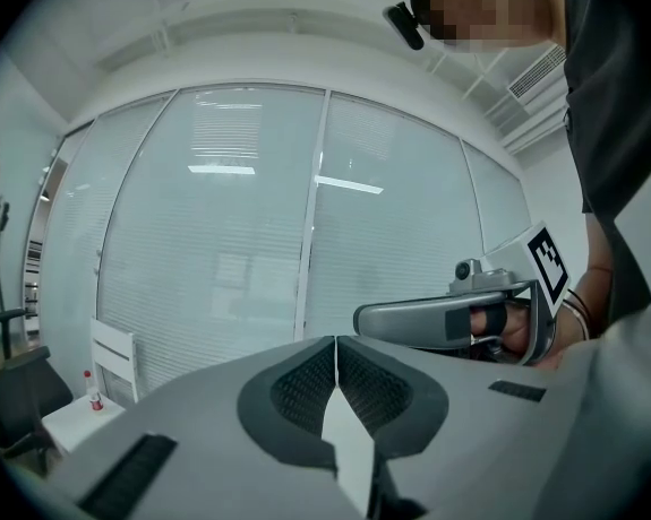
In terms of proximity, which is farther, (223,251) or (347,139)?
(347,139)

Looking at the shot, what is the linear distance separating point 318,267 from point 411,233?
0.47 m

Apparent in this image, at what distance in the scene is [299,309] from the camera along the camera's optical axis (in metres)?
0.63

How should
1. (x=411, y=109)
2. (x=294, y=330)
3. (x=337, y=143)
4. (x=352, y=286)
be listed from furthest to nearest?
1. (x=411, y=109)
2. (x=337, y=143)
3. (x=352, y=286)
4. (x=294, y=330)

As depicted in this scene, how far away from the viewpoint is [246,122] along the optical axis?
2.308 feet

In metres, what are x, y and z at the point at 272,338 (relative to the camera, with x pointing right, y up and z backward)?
(-0.203, -0.299, -0.607)

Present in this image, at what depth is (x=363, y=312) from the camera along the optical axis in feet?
0.37

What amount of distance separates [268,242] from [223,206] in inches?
10.10

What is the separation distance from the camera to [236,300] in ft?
1.98

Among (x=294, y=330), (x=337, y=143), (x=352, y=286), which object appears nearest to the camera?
(x=294, y=330)

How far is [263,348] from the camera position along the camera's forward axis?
596 millimetres

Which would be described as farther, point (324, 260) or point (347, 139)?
point (347, 139)

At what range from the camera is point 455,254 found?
77.8 cm

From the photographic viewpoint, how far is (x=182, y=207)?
1.990 ft

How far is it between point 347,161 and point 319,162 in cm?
13.6

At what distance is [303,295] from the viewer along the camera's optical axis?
63.8 cm

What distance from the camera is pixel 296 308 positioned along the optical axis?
63.2cm

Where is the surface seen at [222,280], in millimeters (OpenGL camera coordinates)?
(-396, -82, -604)

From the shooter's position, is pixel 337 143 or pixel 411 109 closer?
pixel 337 143

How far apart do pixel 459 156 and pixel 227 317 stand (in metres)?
1.66

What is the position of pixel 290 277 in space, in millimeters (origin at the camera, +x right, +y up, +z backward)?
(-135, -68, -648)

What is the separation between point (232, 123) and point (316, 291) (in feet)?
3.14

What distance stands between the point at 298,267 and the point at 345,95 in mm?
1111
